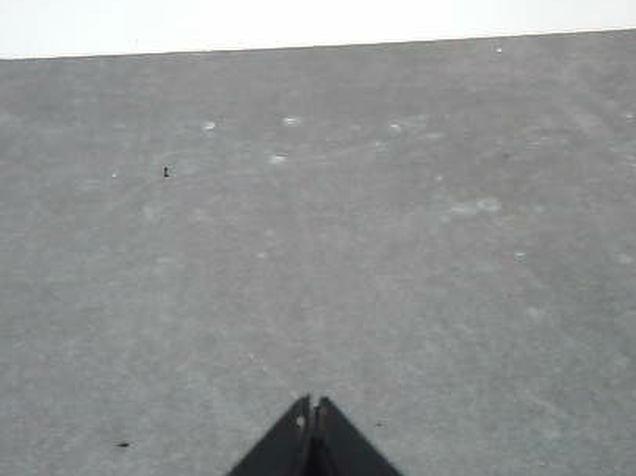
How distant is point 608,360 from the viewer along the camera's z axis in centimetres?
31.2

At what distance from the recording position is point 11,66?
67.6 cm

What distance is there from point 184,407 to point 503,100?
1.338ft

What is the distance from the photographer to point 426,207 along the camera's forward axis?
17.16 inches

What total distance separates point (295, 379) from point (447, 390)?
0.212 ft

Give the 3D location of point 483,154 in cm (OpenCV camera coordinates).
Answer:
(11.6, -5.8, 50.3)

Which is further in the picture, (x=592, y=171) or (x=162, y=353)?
(x=592, y=171)

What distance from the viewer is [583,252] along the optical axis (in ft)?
1.276

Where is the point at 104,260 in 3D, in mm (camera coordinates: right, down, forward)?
(-116, 12, 386)

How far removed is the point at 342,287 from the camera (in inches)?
14.28

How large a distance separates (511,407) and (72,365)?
0.189 meters

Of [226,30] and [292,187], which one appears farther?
[226,30]

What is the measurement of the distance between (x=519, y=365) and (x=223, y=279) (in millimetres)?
154

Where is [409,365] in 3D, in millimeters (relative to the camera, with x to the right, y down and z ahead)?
(40, 56, 310)

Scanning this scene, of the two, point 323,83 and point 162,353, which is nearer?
point 162,353

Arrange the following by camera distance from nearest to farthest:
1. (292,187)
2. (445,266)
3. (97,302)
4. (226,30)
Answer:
(97,302), (445,266), (292,187), (226,30)

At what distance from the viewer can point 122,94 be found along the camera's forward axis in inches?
24.06

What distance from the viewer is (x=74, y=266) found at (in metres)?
0.382

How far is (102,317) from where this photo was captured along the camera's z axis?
1.123 ft

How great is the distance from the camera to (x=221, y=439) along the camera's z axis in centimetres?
27.3

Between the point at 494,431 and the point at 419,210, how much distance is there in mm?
183

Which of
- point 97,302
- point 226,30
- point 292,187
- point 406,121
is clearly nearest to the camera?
point 97,302

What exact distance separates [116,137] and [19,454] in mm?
312
